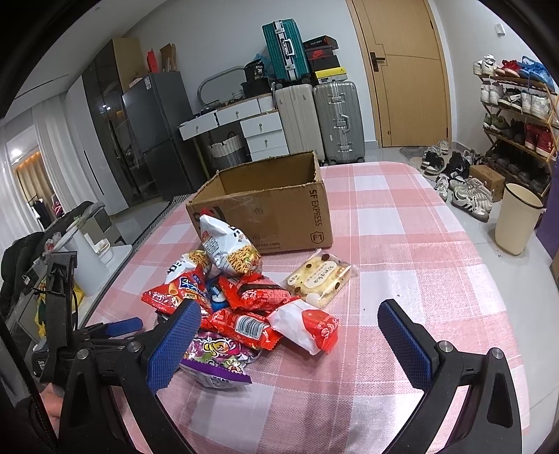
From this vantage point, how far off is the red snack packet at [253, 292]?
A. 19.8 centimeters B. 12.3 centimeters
A. 19.8 centimeters
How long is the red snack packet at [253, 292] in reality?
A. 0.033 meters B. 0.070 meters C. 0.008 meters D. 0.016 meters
B. 0.070 meters
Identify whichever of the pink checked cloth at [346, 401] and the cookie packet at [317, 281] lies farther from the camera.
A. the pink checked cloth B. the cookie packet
B. the cookie packet
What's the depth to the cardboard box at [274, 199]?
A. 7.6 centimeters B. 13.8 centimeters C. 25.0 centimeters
C. 25.0 centimeters
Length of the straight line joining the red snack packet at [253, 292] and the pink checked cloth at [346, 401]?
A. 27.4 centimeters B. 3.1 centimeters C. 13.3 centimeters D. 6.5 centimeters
C. 13.3 centimeters
